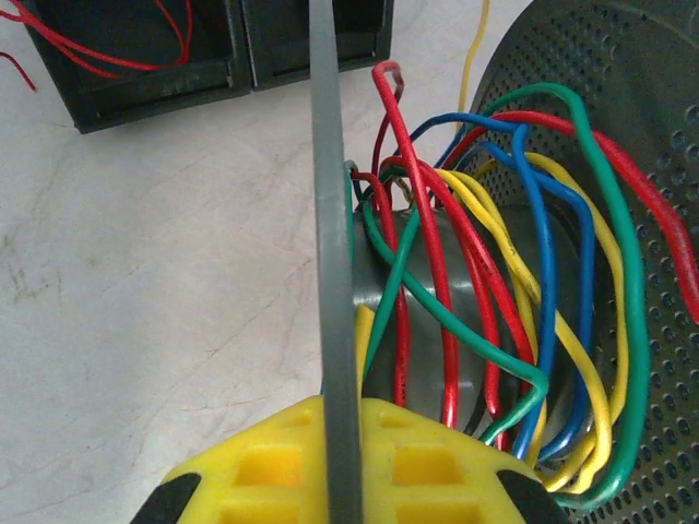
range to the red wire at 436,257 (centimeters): 9.9
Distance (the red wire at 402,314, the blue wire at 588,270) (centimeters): 4.6
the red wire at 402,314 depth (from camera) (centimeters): 10.6
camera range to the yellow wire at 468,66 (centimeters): 41.0
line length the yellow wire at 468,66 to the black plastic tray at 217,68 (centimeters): 24.3
